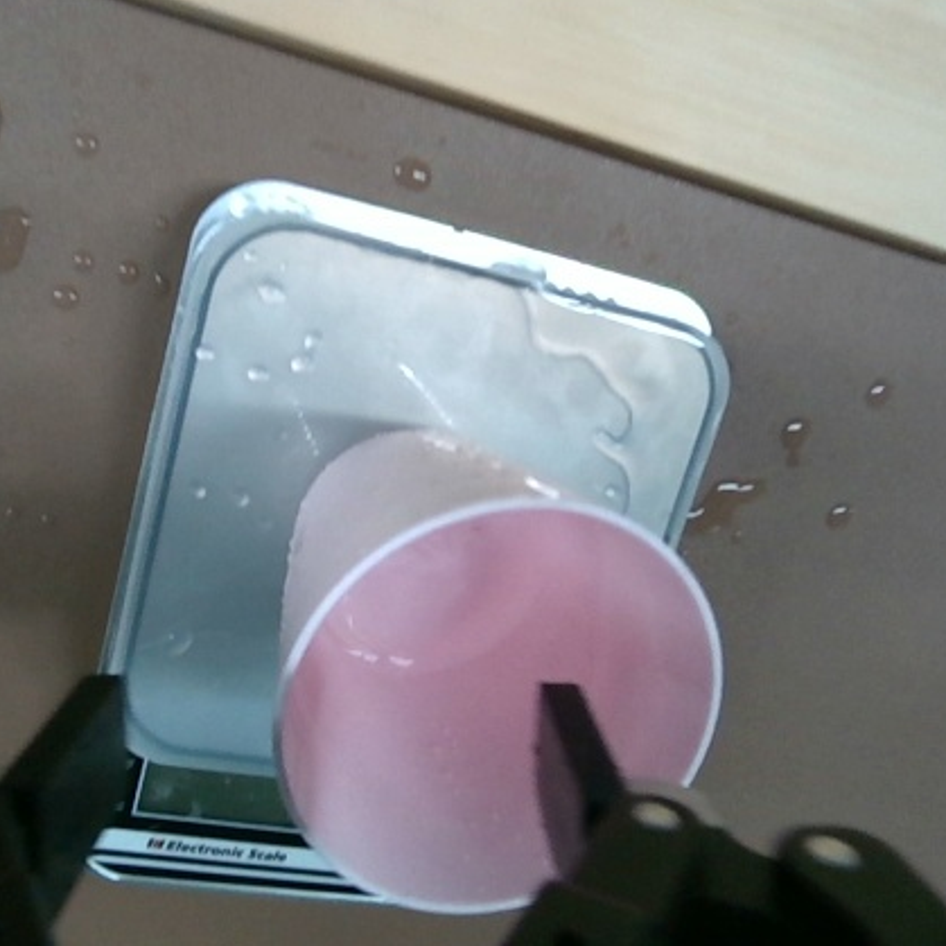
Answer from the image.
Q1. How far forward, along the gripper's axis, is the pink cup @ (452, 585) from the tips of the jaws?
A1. 67 millimetres

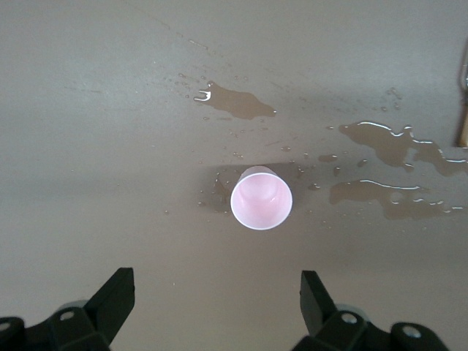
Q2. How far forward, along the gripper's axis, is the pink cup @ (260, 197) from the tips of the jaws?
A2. 268 millimetres

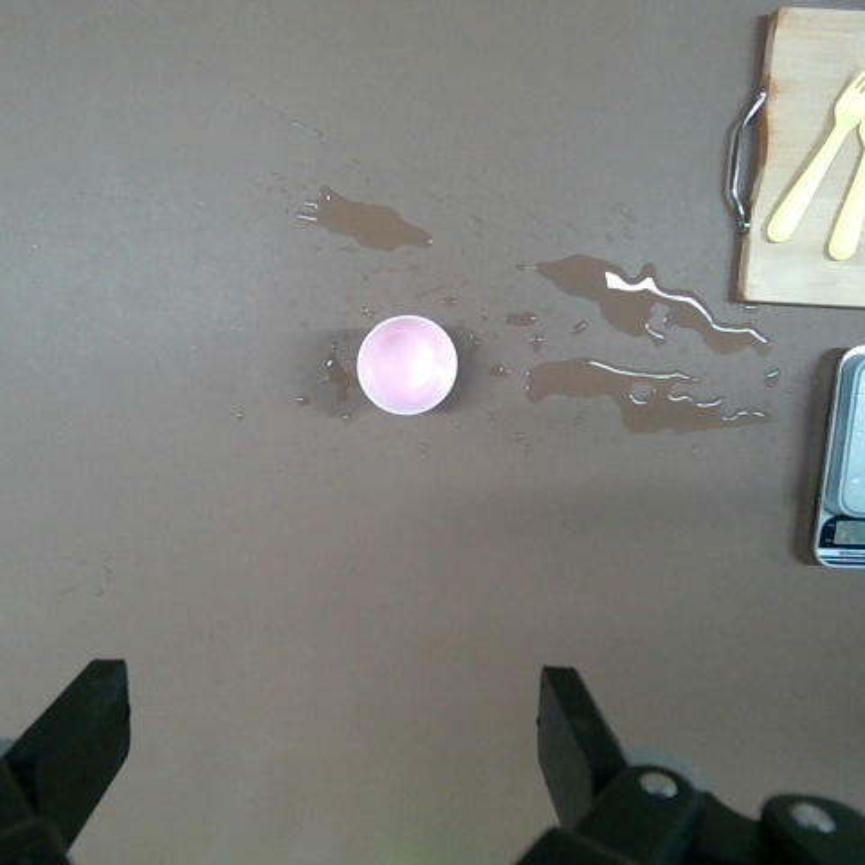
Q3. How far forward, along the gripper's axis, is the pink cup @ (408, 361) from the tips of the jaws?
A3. 423 millimetres

